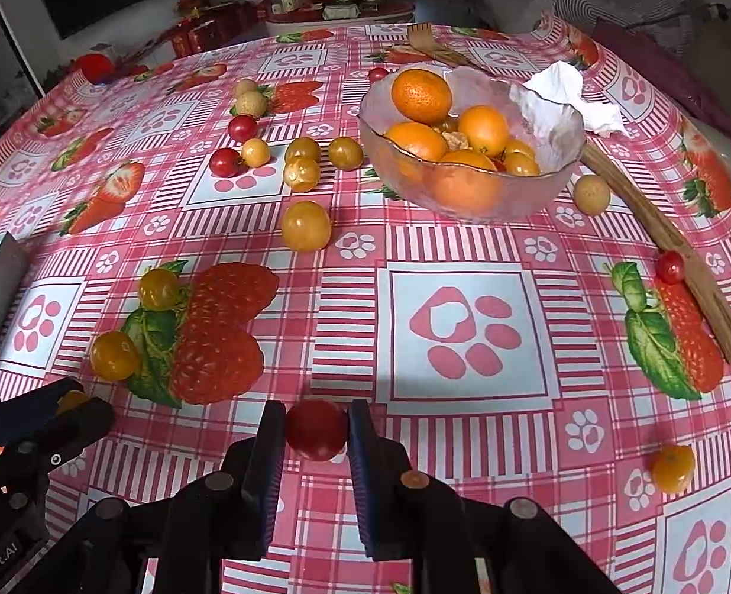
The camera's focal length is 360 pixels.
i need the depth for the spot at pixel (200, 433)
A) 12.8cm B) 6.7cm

A) 12.8cm

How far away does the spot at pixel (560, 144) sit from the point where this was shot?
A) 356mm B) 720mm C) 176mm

C) 176mm

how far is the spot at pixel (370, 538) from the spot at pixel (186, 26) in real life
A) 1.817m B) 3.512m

B) 3.512m

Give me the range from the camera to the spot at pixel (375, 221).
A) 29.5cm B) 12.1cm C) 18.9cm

C) 18.9cm

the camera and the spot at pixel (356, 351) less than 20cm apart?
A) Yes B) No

A) Yes

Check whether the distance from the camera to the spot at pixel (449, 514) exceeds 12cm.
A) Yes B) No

B) No

